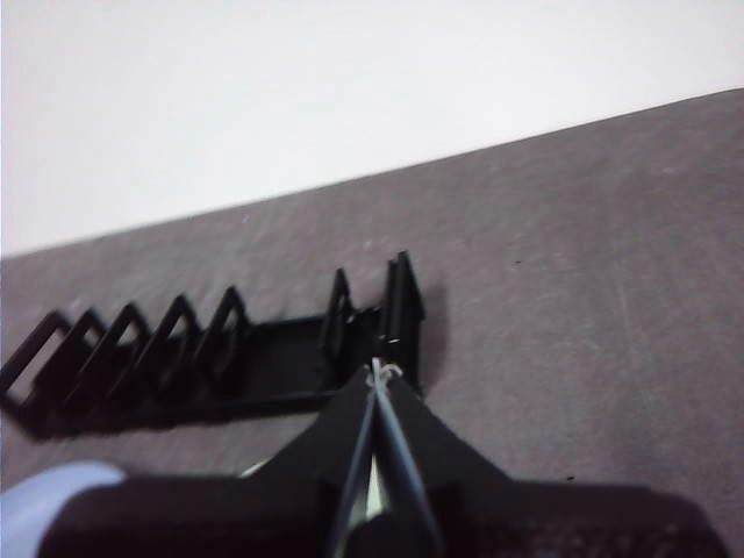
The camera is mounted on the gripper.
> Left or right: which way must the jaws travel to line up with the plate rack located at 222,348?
I'd say left.
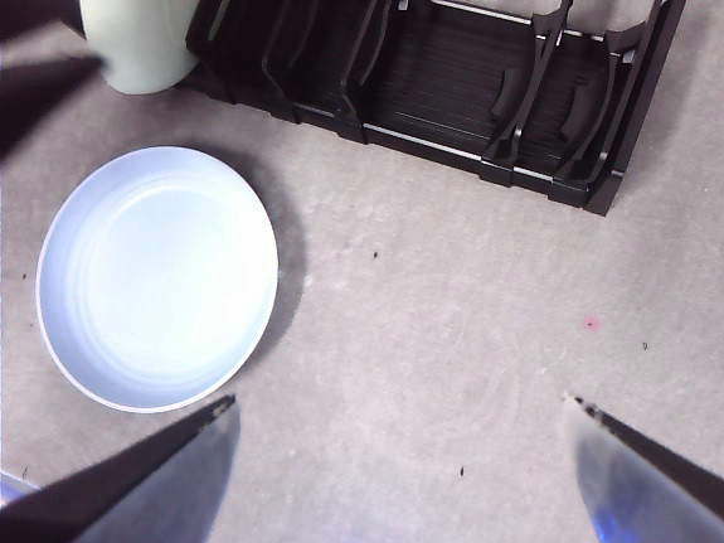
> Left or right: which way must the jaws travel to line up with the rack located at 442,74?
I'd say right.
